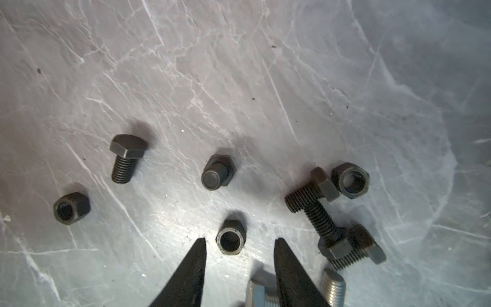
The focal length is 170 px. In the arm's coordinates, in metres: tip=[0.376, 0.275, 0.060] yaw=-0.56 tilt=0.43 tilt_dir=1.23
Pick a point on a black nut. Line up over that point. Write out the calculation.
Black nut: at (230, 239)
Going straight down, the gripper lands at: (243, 213)
Offset right in the image ≈ -0.010 m
Offset up in the image ≈ -0.017 m
Image right, in the arm's axes = (cos(yaw), sin(yaw)) = (cos(-0.56), sin(-0.56)) = (0.847, -0.531)
Image up, in the arm's axes = (-sin(yaw), cos(yaw)) = (0.531, 0.847)
Move = offset right · image right + offset up · image up = -0.010 · (0.847, -0.531) + (-0.017) · (0.531, 0.847) = (-0.017, -0.009) m
Target = tip + move = (0.376, 0.275) + (-0.017, -0.009) = (0.359, 0.266) m
Distance to move = √((-0.017)² + (-0.009)²) = 0.019 m
Lined up before the move (within 0.02 m)? 0.019 < 0.02, so yes
